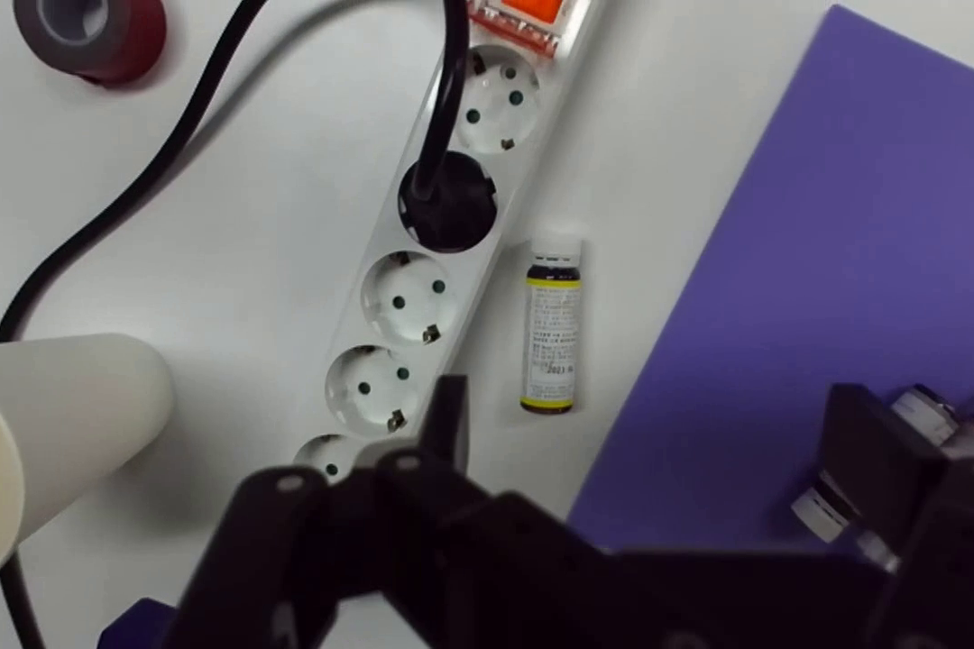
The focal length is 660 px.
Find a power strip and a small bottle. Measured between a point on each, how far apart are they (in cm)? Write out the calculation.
Power strip: pixel (405, 297), depth ~ 28.9 cm
Small bottle: pixel (552, 337), depth ~ 28.5 cm
Offset across the image ~ 6.6 cm
Depth offset = 28.9 - 28.5 = 0.4 cm
Total distance = sqrt(offset across the image**2 + depth offset**2) = sqrt(6.6**2 + 0.4**2) = 6.6 cm
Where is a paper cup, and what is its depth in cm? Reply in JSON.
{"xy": [63, 424], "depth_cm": 24.8}
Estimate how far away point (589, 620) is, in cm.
7.3
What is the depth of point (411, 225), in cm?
26.4
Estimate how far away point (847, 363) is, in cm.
29.8
